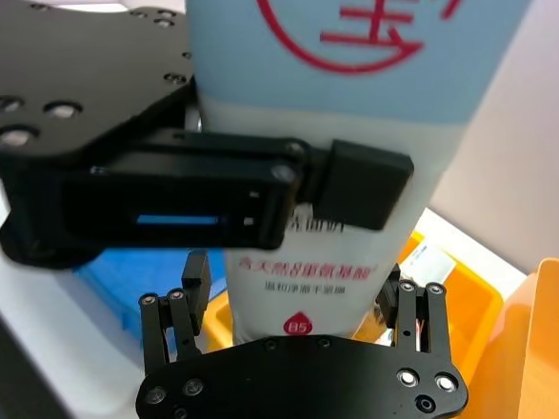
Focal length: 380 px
For the spot at pixel (352, 29) versus the spot at pixel (105, 362), closer to the camera is the spot at pixel (352, 29).
From the viewpoint of this photo, the spot at pixel (522, 269) is forty-nine centimetres away.
The distance between the camera and the spot at pixel (469, 191) comes out to forty-nine centimetres.
Comparing the spot at pixel (393, 393) and the spot at pixel (201, 279), the more distant object is the spot at pixel (201, 279).
